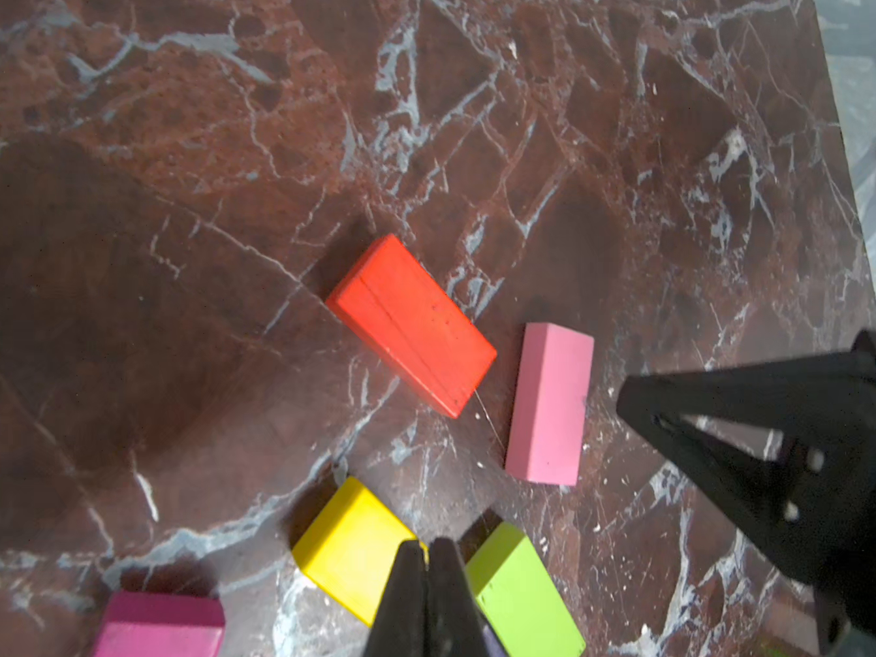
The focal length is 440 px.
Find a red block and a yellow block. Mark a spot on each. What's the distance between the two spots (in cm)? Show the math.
Red block: at (389, 300), depth ~ 14.6 cm
Yellow block: at (346, 547), depth ~ 13.7 cm
Gap in the image plane ~ 7.4 cm
Depth gap = 14.6 - 13.7 = 0.9 cm
Total distance = sqrt(gap in the image plane**2 + depth gap**2) = sqrt(7.4**2 + 0.9**2) = 7.5 cm
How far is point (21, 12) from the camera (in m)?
0.113
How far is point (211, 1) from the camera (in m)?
0.136
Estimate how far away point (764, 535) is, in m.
0.155
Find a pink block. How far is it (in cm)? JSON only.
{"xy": [555, 370], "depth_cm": 18.3}
